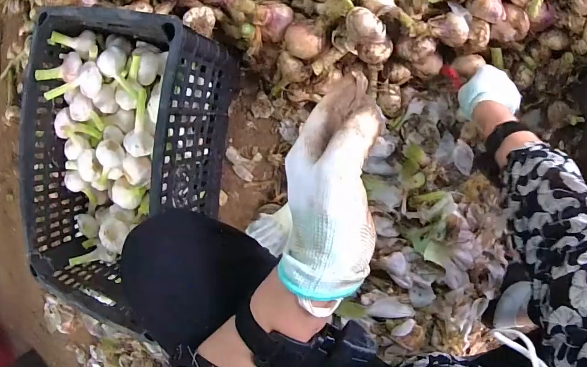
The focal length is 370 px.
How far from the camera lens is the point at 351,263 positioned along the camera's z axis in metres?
0.228

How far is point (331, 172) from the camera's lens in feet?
0.698

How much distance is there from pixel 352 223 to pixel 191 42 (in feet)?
1.089

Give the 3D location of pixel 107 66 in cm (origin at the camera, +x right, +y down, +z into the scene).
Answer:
(-30.1, -15.8, 50.9)

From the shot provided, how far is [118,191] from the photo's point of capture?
593mm

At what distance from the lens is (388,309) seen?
20.75 inches

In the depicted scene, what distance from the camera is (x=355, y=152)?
21.8cm

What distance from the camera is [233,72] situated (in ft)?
1.969

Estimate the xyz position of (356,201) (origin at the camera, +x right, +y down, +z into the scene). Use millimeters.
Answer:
(37, 11, 215)

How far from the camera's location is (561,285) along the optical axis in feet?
0.730

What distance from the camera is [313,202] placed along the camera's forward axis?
21.9cm

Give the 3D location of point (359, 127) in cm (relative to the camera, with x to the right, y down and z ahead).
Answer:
(4.1, -3.4, 22.3)

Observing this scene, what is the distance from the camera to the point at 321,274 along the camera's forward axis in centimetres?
22.2

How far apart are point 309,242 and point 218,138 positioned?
438mm
